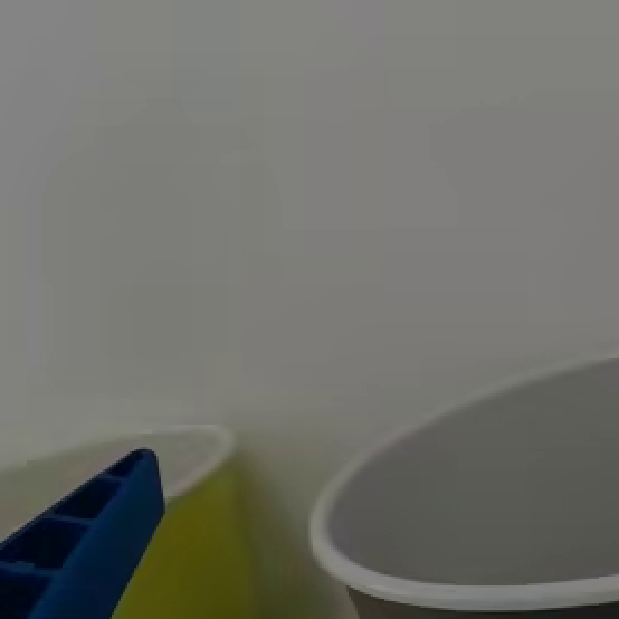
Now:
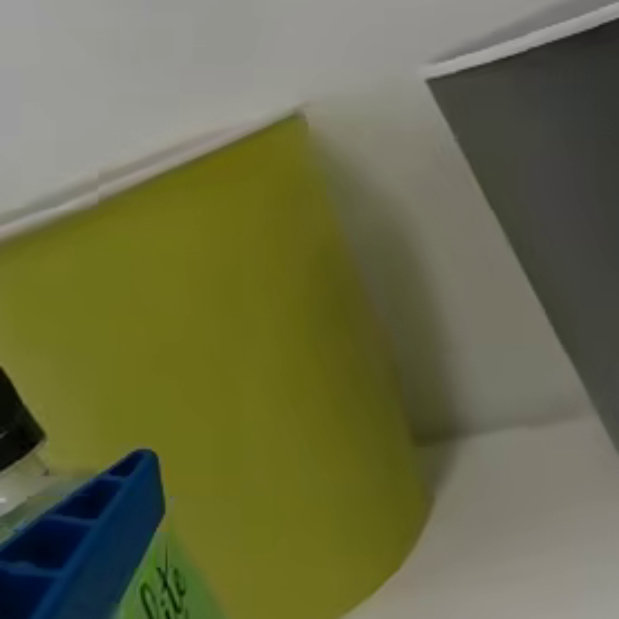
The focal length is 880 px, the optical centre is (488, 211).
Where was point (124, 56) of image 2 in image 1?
[63, 343]
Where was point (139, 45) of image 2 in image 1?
[81, 335]
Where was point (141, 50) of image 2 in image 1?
[82, 340]
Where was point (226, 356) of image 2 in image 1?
out of view
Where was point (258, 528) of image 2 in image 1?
out of view
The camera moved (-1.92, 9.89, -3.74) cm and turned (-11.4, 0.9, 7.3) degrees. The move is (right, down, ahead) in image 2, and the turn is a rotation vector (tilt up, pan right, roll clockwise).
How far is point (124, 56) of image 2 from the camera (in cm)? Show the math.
Same point in image 1: (63, 343)
Lens distortion: small
Without the rotation = (63, 343) rotated by (11.4, -0.9, -7.3) degrees = (62, 221)
Parallax in y = 221 - 56 = 165 px
Pixels from centre = 221 - 211 = 10 px
Depth = (focal length × move down - pixels from centre × move ahead) / parallax = (880 × 9.89 - 10 × (-3.74)) / 165 = (8703.2 - (-37.4)) / 165 = 8740.6 / 165 = 53.0 cm
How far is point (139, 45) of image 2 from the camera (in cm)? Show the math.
Same point in image 1: (81, 335)
Lens distortion: small
Without the rotation = (81, 335) rotated by (11.4, -0.9, -7.3) degrees = (78, 211)
Parallax in y = 211 - 45 = 166 px
Pixels from centre = 211 - 211 = 0 px
Depth = (focal length × move down - pixels from centre × move ahead) / parallax = (880 × 9.89 - 0 × (-3.74)) / 166 = (8703.2 - 0) / 166 = 8703.2 / 166 = 52.4 cm
